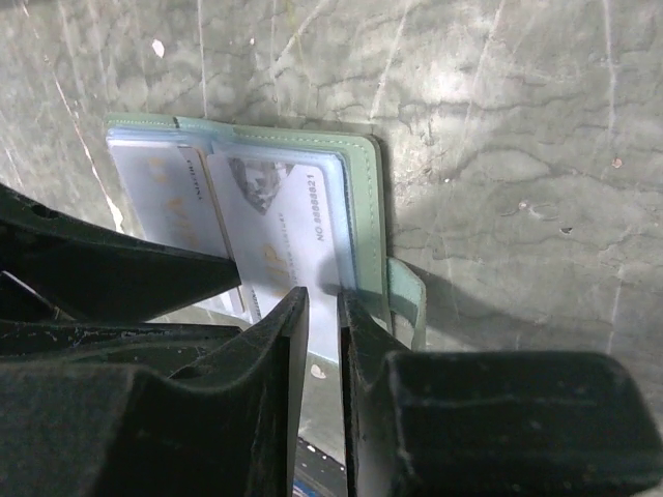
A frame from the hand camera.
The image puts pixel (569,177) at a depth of 9.1 centimeters.
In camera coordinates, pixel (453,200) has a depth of 11.2 centimeters.
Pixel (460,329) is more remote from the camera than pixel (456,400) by 10.0 centimeters.
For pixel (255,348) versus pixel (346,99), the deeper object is pixel (346,99).
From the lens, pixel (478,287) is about 12.0 centimeters away.
